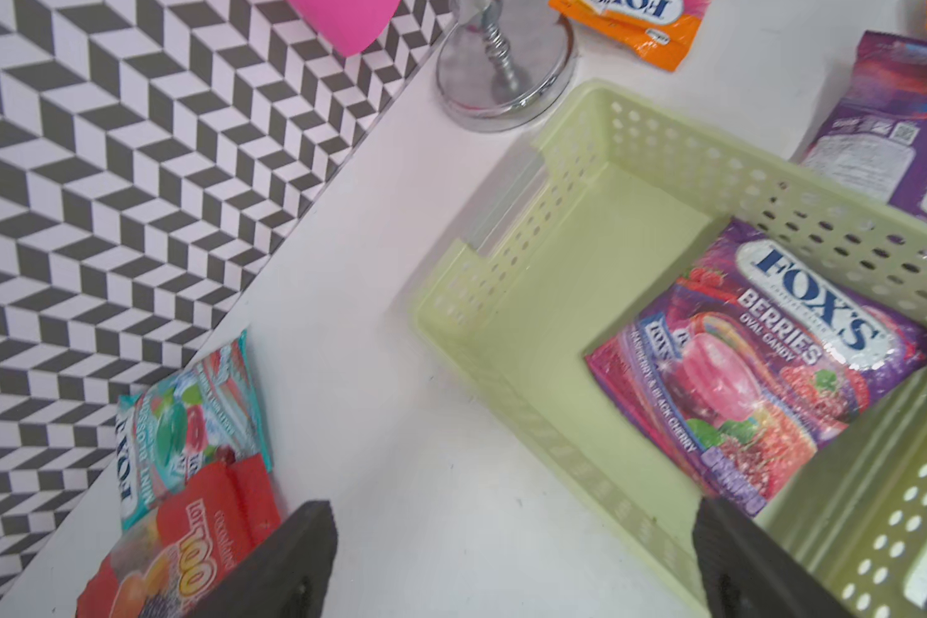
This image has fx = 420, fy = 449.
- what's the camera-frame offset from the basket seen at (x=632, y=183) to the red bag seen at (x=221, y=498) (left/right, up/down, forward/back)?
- 0.336 meters to the left / 0.239 meters down / 0.018 meters back
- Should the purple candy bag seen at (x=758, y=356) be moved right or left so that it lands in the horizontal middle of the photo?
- Left
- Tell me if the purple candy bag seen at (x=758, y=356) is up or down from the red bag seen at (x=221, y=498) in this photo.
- Up
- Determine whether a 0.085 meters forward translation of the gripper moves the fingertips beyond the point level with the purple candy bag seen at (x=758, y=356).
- No
